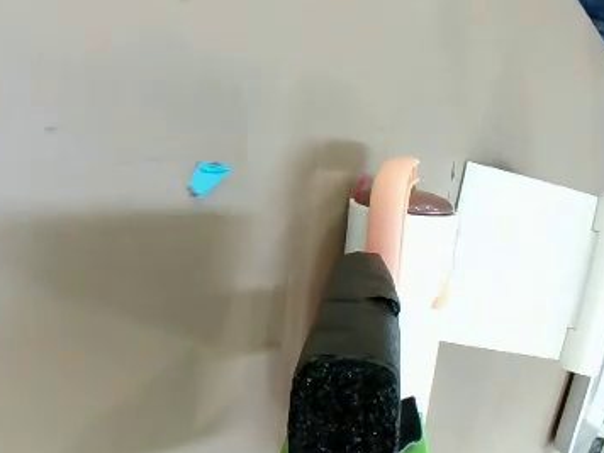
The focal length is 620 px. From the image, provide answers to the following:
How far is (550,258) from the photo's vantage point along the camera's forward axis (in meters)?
0.341

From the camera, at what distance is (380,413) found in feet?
0.335

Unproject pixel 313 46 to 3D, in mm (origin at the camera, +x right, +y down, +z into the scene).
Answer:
(4, -66, 218)

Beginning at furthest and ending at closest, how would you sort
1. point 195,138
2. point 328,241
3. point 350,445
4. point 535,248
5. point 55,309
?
1. point 535,248
2. point 328,241
3. point 195,138
4. point 55,309
5. point 350,445

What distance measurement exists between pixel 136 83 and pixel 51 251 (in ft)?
0.170

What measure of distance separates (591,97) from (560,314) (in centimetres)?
26.2

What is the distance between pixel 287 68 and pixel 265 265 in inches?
2.78

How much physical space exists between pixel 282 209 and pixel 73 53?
99 mm

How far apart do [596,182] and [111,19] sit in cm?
55.6

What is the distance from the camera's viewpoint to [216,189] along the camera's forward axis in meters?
0.196

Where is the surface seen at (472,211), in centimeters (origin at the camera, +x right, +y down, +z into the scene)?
(9.6, -0.9, 33.8)

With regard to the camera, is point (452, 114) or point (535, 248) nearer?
point (452, 114)

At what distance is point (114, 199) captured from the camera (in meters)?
0.167

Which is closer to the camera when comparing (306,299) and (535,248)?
(306,299)

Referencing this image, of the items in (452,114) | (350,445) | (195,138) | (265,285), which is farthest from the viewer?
(452,114)

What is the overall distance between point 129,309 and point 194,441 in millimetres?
64

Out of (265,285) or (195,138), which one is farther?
(265,285)

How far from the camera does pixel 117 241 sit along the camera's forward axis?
171 millimetres

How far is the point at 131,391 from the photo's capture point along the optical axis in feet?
0.608

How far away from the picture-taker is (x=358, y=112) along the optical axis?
9.74 inches

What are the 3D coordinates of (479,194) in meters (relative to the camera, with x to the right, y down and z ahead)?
(0.100, -0.019, 0.337)

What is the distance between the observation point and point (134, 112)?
0.167 meters

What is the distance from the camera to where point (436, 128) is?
0.976 ft
